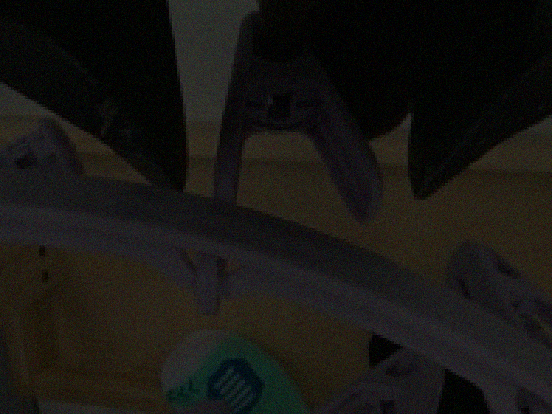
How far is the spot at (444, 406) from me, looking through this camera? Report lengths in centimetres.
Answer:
approx. 40.7 cm
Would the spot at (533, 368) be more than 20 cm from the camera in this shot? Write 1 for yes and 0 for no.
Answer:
0
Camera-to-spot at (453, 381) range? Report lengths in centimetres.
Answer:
approx. 41.2 cm
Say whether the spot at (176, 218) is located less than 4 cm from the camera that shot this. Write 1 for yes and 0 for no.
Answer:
0
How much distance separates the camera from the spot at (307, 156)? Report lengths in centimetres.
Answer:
approx. 48.5 cm
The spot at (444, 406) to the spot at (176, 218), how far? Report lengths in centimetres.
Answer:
approx. 34.6 cm
